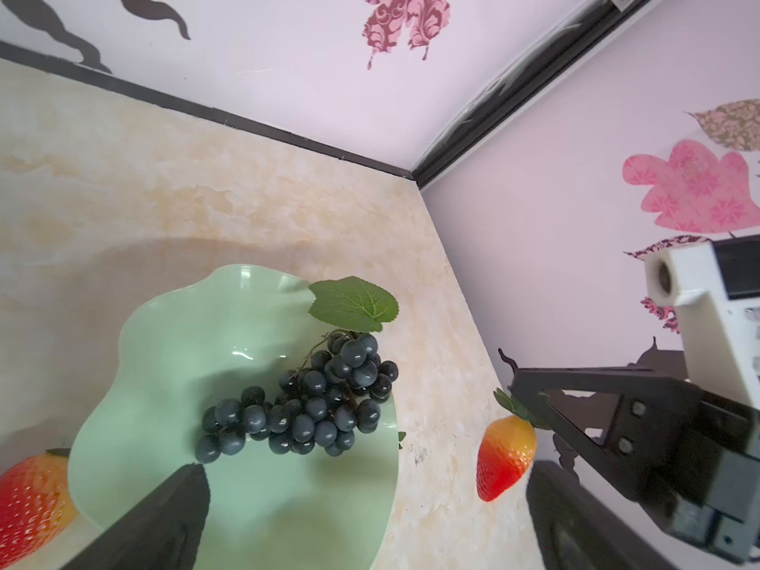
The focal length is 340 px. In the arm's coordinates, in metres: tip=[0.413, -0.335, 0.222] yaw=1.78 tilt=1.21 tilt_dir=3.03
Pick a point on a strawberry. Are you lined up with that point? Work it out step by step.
Strawberry: at (20, 512)
Where the gripper would land if it went straight down: (154, 528)
Gap right in the picture ≈ -0.069 m
Gap up in the picture ≈ 0.003 m
Picture right, in the arm's axes = (cos(yaw), sin(yaw)) = (cos(1.78), sin(1.78)) = (-0.208, 0.978)
Picture up, in the arm's axes = (-sin(yaw), cos(yaw)) = (-0.978, -0.208)
Move = gap right × picture right + gap up × picture up = -0.069 × (-0.208, 0.978) + 0.003 × (-0.978, -0.208) = (0.011, -0.068) m
Goal = tip + move = (0.413, -0.335) + (0.011, -0.068) = (0.424, -0.403) m
Length of the move = √(0.011² + (-0.068)²) = 0.069 m
Lined up (within 0.02 m)? 0.069 ≥ 0.02, so no
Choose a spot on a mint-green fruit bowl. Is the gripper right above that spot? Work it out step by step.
Mint-green fruit bowl: at (300, 512)
Where the gripper would land if it went straight down: (154, 528)
Gap right in the picture ≈ 0.101 m
Gap up in the picture ≈ 0.012 m
Picture right, in the arm's axes = (cos(yaw), sin(yaw)) = (cos(1.78), sin(1.78)) = (-0.208, 0.978)
Picture up, in the arm's axes = (-sin(yaw), cos(yaw)) = (-0.978, -0.208)
Move = gap right × picture right + gap up × picture up = 0.101 × (-0.208, 0.978) + 0.012 × (-0.978, -0.208) = (-0.033, 0.096) m
Goal = tip + move = (0.413, -0.335) + (-0.033, 0.096) = (0.380, -0.239) m
Length of the move = √((-0.033)² + 0.096²) = 0.102 m
Lined up (within 0.02 m)? 0.102 ≥ 0.02, so no
